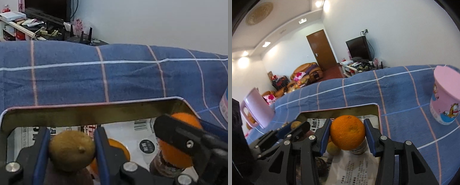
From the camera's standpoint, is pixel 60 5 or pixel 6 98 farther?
pixel 60 5

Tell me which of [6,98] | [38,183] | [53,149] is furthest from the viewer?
[6,98]

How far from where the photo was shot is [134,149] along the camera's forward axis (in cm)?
19.5

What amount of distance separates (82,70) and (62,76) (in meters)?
0.026

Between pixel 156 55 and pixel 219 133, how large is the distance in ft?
0.554

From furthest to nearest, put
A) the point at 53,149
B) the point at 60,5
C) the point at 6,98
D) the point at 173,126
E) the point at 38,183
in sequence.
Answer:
the point at 60,5 > the point at 6,98 > the point at 173,126 > the point at 53,149 > the point at 38,183

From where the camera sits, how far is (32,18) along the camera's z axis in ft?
5.291

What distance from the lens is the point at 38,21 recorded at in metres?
1.531

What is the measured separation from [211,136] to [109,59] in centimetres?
17.7

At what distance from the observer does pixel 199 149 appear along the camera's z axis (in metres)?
0.098

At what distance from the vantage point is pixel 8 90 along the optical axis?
193mm

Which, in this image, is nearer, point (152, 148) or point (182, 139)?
point (182, 139)

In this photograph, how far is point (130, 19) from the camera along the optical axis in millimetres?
1163

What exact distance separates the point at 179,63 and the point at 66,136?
23.9 centimetres

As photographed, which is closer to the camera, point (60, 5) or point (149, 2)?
point (149, 2)

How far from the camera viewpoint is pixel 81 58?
0.233 m

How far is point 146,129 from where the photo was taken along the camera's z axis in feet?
0.720

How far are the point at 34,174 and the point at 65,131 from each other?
0.131 feet

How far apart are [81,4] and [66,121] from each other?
56.32 inches

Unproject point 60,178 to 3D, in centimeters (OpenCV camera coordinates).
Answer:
(-3.2, 5.7, 10.6)

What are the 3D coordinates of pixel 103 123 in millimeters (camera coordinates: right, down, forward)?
(-12, 35, 203)

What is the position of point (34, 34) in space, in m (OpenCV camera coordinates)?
(-0.615, -0.469, 1.300)

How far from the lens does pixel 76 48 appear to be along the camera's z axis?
9.45 inches
